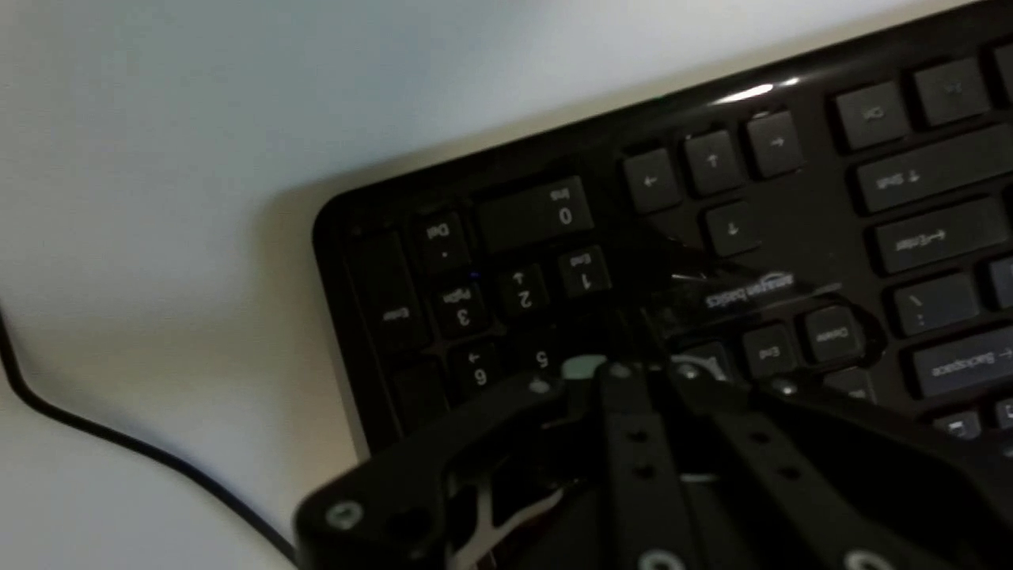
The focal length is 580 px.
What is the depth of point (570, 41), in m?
0.18
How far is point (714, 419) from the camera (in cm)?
10.3
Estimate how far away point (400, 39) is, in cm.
18.6
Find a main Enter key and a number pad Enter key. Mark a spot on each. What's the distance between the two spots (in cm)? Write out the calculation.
Main Enter key: at (941, 236), depth ≈ 17.0 cm
Number pad Enter key: at (391, 292), depth ≈ 17.4 cm
Gap in the image plane ≈ 16.3 cm
Depth gap = 17.4 - 17.0 = 0.4 cm
Total distance = √(gap in the image plane² + depth gap²) = √(16.3² + 0.4²) = 16.3 cm
